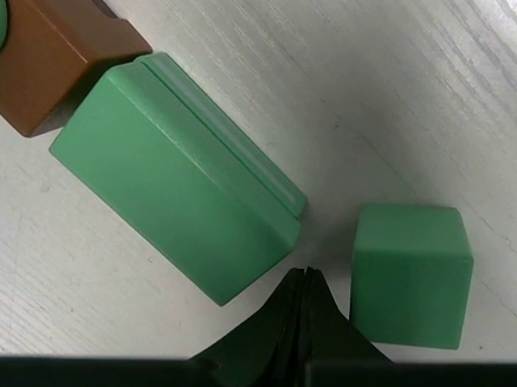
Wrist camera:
Query: If you sort the brown block at (63,40) and the long green block at (148,141) by x ascending, which is at index 0, the brown block at (63,40) or the long green block at (148,141)?
Result: The brown block.
Query: Tallying items from right to left across the image, does the brown block at (63,40) get tallied before the long green block at (148,141)?
Result: No.
Query: Sweeping upward from the bottom border of the picture, would the long green block at (148,141) be reached before the brown block at (63,40)?
Result: Yes.
